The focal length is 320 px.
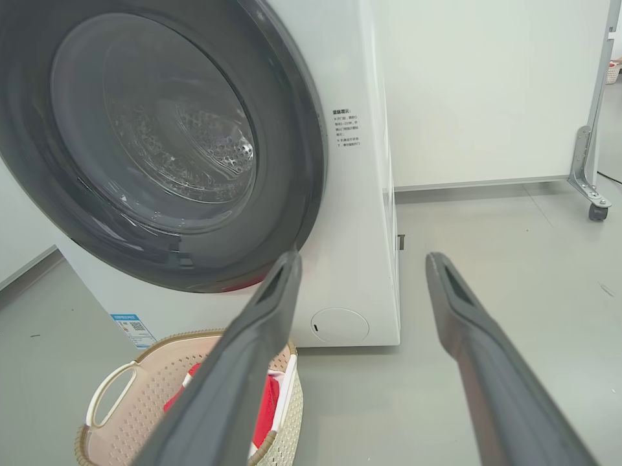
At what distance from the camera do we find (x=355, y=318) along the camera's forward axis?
1.699ft

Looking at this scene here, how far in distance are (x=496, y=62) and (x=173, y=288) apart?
859mm

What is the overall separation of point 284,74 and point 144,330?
555 millimetres

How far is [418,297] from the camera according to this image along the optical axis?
2.164 ft

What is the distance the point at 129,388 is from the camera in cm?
48.9

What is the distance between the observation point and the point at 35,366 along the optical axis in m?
0.76

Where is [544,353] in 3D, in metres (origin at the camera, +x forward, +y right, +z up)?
(0.492, 0.395, -0.207)

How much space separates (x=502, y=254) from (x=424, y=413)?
449 millimetres

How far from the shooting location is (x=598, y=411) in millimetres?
396

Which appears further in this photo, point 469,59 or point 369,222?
point 469,59

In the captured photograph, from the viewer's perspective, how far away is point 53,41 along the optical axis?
1.234ft

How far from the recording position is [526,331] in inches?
21.10

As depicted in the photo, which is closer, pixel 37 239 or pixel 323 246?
pixel 323 246

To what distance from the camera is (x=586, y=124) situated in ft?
2.46

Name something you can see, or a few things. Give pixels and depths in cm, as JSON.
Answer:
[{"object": "cream basket", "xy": [131, 389], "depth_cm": 48.9}, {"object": "caster", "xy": [597, 210], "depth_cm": 73.1}, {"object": "washing machine", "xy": [361, 214], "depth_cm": 40.9}]

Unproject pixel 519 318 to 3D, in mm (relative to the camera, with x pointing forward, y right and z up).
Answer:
(560, 395, -164)

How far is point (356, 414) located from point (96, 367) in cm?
56.4

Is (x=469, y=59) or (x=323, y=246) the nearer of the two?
(x=323, y=246)
